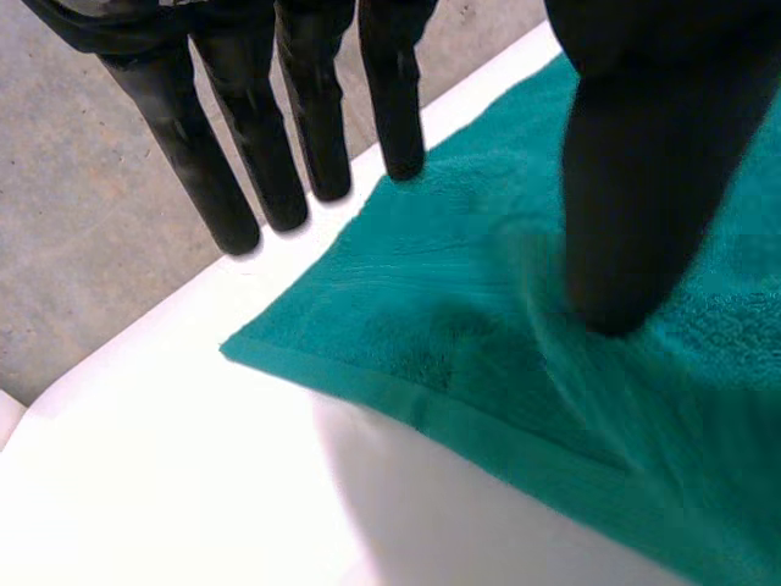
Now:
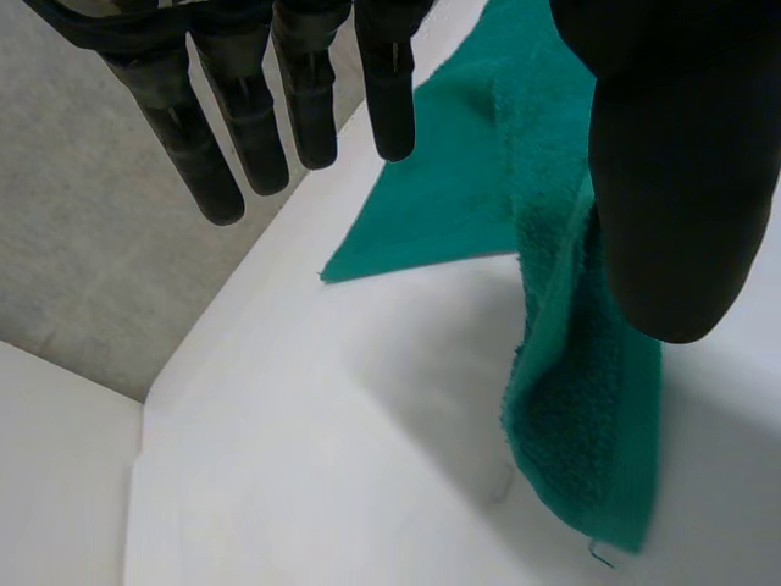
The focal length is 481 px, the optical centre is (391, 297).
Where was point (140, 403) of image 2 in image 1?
[25, 406]
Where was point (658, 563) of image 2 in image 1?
out of view
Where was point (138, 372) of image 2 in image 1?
[34, 373]
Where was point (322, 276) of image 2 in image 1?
[222, 348]
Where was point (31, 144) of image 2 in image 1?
out of view
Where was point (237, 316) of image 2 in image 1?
[144, 350]
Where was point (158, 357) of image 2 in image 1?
[61, 361]
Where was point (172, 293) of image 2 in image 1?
[97, 299]
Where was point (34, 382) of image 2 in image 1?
out of view
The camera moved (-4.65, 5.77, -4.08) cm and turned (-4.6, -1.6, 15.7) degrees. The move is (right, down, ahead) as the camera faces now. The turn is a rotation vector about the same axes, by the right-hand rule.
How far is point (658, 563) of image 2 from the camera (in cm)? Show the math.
Same point in image 1: out of view, so can't triangulate
Estimated depth ≈ 13.1 cm
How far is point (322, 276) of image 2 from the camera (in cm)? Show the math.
Same point in image 1: (222, 348)
Lens distortion: small
Corrected for the turn = (222, 348) rotated by (4.6, 1.6, -15.7) degrees = (253, 351)
Shift in y = 351 − 276 = 75 px
Pixels from centre = 351 − 297 = 54 px
Depth = (focal length × move down − pixels from centre × move ahead) ÷ shift = (481 × 5.77 − 54 × (-4.08)) ÷ 75 = (2775.37 − (-220.32)) ÷ 75 = 2995.69 ÷ 75 = 39.9 cm
